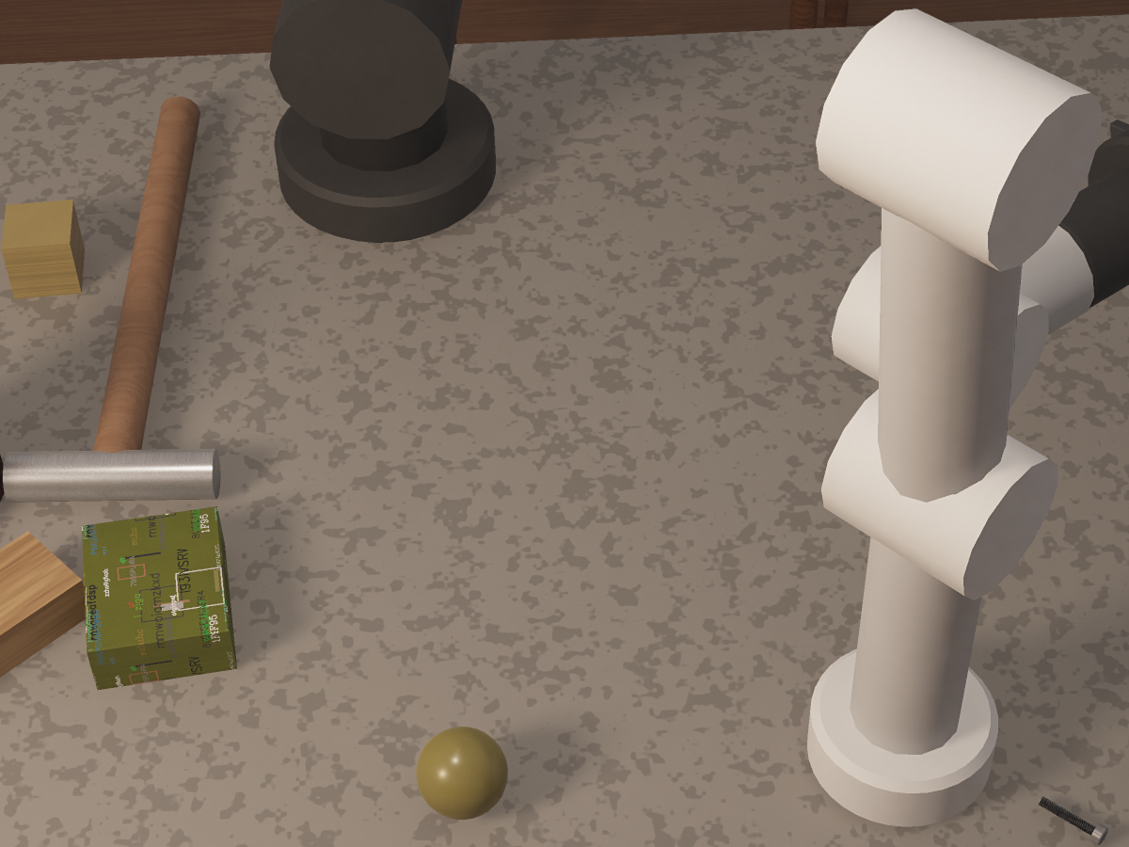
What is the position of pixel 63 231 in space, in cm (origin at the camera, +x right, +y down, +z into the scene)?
(-28.8, -11.1, 127.9)

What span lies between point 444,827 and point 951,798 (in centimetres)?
23.5

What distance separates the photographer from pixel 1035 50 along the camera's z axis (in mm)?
1443

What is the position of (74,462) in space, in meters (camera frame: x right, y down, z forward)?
(-0.257, 0.021, 1.170)

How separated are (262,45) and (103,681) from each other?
1704mm

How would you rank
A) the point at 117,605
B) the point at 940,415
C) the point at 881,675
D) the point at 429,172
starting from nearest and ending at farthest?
1. the point at 940,415
2. the point at 881,675
3. the point at 117,605
4. the point at 429,172

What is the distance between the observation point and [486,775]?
1.018 meters

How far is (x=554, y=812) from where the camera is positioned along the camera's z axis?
104.5 centimetres

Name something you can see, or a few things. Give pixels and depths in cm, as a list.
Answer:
- cube (43,248): 127.2 cm
- hammer (134,360): 122.4 cm

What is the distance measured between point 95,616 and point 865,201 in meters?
0.533

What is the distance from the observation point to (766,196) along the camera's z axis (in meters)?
1.348

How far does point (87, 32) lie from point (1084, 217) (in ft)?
6.305

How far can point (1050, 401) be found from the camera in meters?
1.224

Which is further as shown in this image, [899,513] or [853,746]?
[853,746]

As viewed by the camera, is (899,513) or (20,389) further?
(20,389)

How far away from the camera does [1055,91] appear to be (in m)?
0.736

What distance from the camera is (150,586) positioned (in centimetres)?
110.3

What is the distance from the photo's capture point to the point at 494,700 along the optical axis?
3.577 ft
